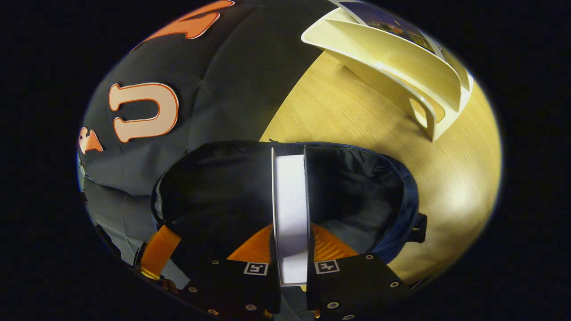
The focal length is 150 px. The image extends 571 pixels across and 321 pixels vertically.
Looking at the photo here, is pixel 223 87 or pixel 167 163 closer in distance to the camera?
pixel 223 87

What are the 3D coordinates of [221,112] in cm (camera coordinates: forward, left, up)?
(44.8, 23.7, 21.5)

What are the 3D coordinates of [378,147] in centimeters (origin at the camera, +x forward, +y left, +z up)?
(23.3, -17.6, 3.6)

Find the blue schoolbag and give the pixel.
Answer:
(401, 196)

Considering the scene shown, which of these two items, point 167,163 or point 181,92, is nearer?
point 181,92

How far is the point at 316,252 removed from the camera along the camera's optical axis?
0.083 metres

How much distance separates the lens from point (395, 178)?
172 millimetres

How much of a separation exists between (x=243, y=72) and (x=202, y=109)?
0.658ft

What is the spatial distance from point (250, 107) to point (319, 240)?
1.704 feet

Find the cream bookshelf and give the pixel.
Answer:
(401,58)

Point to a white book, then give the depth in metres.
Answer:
(291, 209), 0.123 metres

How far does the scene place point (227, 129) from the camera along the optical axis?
0.519 meters

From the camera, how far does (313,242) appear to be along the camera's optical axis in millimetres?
98

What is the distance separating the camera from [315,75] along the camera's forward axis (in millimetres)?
368

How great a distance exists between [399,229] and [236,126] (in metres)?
0.611

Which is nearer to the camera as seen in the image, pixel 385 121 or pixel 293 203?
pixel 293 203

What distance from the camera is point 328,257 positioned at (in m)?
0.075

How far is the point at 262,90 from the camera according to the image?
42.1 centimetres

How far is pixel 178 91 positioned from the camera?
27.1 centimetres

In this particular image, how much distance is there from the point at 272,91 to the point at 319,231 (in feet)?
1.612
